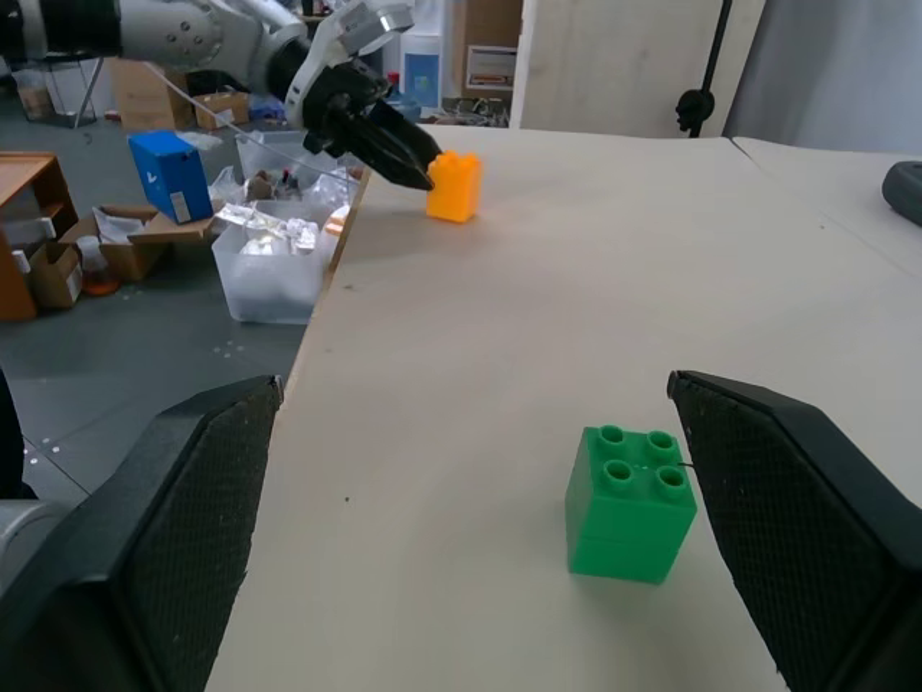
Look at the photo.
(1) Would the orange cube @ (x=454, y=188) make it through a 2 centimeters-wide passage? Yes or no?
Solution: No.
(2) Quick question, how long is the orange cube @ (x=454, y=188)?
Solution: I'd say 5.0 centimeters.
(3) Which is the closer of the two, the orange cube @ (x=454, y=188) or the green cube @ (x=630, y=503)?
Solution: the green cube
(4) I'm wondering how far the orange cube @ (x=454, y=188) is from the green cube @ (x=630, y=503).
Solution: I get 29.0 centimeters.
